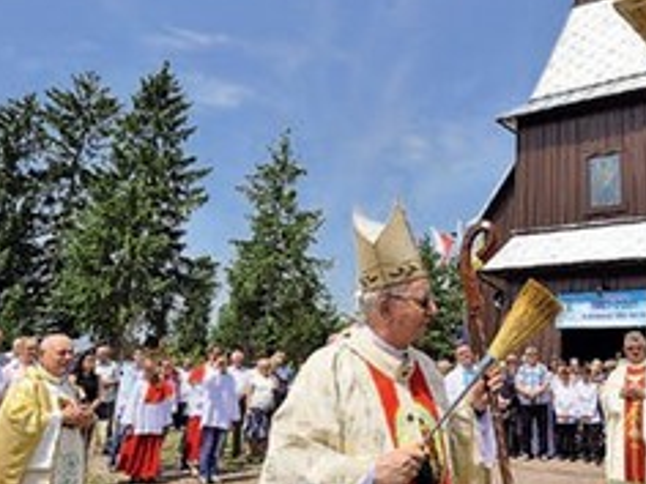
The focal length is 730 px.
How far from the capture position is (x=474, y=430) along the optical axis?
358 cm

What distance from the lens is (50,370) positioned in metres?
6.85

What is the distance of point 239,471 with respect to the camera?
14729mm

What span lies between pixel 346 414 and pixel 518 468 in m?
12.3

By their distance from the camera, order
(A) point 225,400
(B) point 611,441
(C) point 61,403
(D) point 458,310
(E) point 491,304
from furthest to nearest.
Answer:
(D) point 458,310 > (E) point 491,304 > (A) point 225,400 > (B) point 611,441 > (C) point 61,403

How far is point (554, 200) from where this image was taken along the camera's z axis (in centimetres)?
1981

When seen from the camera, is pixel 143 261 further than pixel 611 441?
Yes

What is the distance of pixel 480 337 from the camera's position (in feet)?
10.9

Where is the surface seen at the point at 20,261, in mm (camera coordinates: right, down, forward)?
(-15521, 881, 42072)

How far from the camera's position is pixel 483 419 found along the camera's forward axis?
1018cm

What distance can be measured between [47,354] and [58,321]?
3325 centimetres

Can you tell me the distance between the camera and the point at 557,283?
18.7 meters

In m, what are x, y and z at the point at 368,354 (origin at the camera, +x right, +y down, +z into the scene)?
(0.23, 0.50, 3.37)

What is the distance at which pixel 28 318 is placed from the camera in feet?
133

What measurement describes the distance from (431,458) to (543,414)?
14.4 m

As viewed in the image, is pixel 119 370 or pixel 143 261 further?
pixel 143 261

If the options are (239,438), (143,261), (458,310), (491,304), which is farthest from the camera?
(458,310)

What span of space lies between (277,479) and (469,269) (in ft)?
3.93

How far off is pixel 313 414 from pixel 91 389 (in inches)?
422

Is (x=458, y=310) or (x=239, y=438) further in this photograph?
(x=458, y=310)

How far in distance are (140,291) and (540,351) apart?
2215 cm

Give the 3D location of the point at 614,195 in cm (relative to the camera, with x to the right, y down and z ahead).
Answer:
(780, -123, 1846)

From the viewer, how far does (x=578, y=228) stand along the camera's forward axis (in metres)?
19.0
